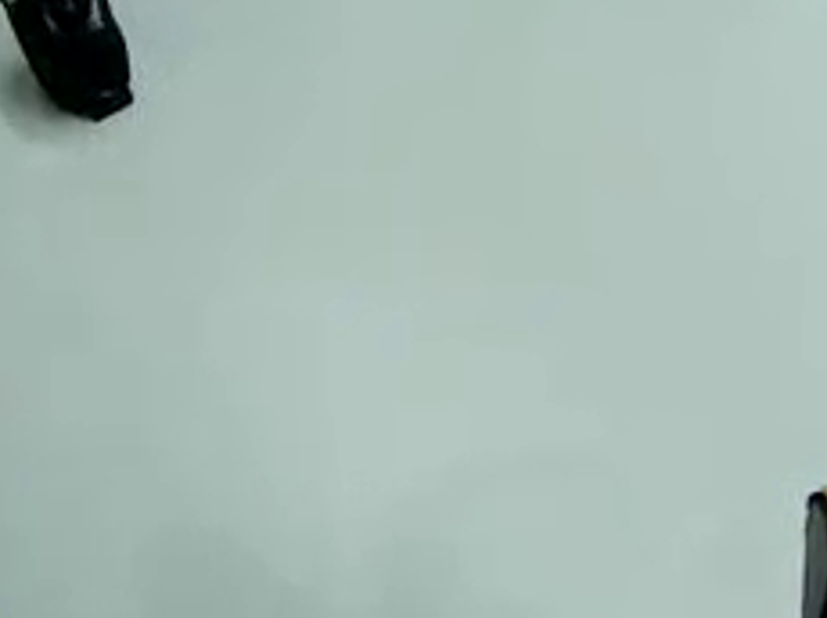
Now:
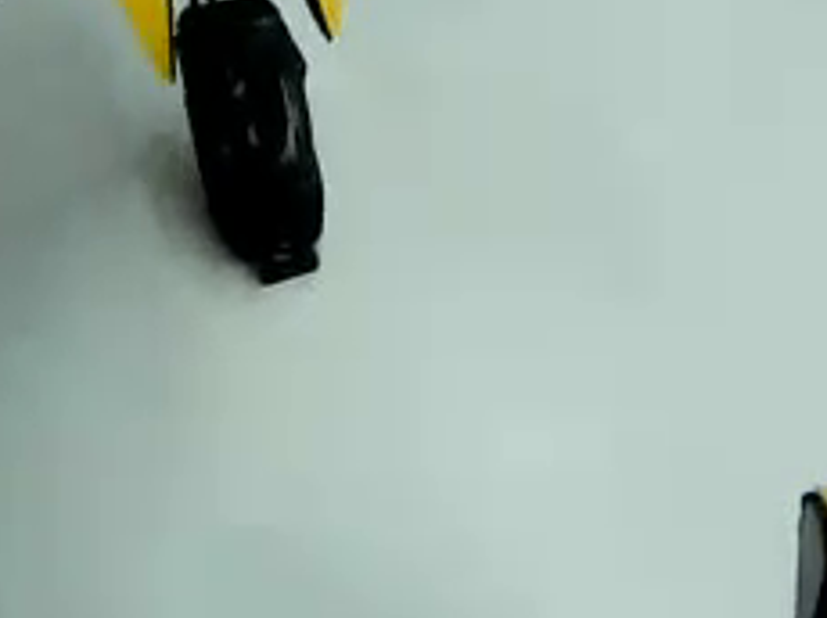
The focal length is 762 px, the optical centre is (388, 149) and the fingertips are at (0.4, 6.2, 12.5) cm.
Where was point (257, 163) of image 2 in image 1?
[73, 27]
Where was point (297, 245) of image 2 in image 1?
[114, 85]
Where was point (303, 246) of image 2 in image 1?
[119, 85]
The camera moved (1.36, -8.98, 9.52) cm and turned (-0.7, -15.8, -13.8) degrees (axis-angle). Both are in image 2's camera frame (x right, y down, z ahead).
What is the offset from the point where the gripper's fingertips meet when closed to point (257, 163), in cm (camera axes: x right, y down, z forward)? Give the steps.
Same point in image 1: (73, 27)
Lens distortion: too large to triangulate
Depth by eye ~ 28.4 cm
Right of the camera = (x - centre x) * depth / focal length = (257 - 388) * 28.4 / 762 = -4.9 cm
Down from the camera = (y - centre y) * depth / focal length = (163 - 149) * 28.4 / 762 = 0.5 cm
From the fingertips = (right, down, depth) - fingertips = (-4.9, 0.5, 28.4) - (0.4, 6.2, 12.5) = (-5.3, -5.7, 15.9) cm
Between the fingers? no
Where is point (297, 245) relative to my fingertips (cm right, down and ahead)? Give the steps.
Same point in image 1: (114, 85)
Lens distortion: small
With the camera's turn undone = (114, 85) rotated by (0.7, 15.8, 13.8) degrees = (355, 44)
Parallax in y = 44 - 245 = -201 px
Pixels from centre = 44 - 149 = -105 px
Depth = (focal length * move down - pixels from centre * move ahead) / parallax = (762 * (-8.98) - (-105) * 9.52) / (-201) = (-6842.76 - (-999.6)) / (-201) = -5843.16 / (-201) = 29.1 cm
Right of the camera = (x - centre x) * depth / focal length = (297 - 388) * 29.1 / 762 = -3.5 cm
Down from the camera = (y - centre y) * depth / focal length = (245 - 149) * 29.1 / 762 = 3.7 cm
From the fingertips = (right, down, depth) - fingertips = (-3.5, 3.7, 29.1) - (0.4, 6.2, 12.5) = (-3.9, -2.5, 16.6) cm
Between the fingers? no
